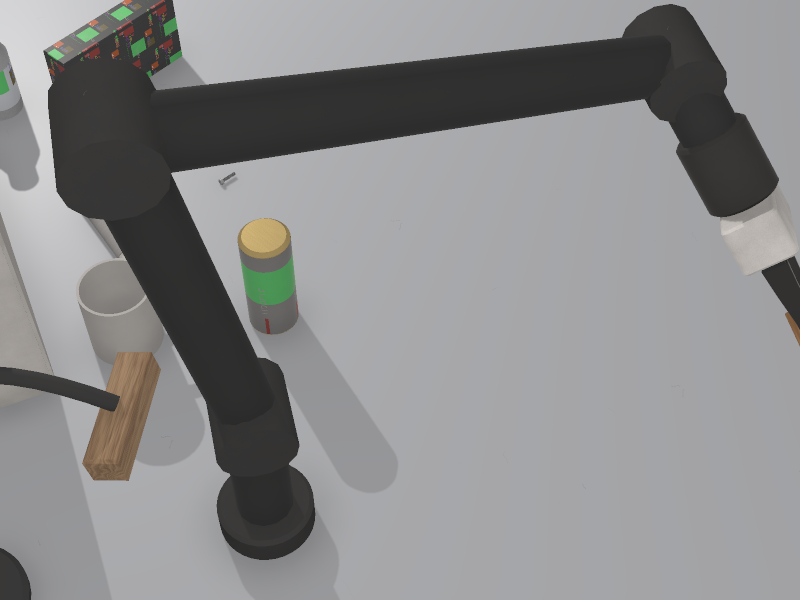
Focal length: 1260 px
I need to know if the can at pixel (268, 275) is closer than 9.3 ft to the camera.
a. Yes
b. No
a
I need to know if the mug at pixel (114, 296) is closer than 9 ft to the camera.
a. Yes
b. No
a
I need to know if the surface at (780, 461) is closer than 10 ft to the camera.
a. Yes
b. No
a
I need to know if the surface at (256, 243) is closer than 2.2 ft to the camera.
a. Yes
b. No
b
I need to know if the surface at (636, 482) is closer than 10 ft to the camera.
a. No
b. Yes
b
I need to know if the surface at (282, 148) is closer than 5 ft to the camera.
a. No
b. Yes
b
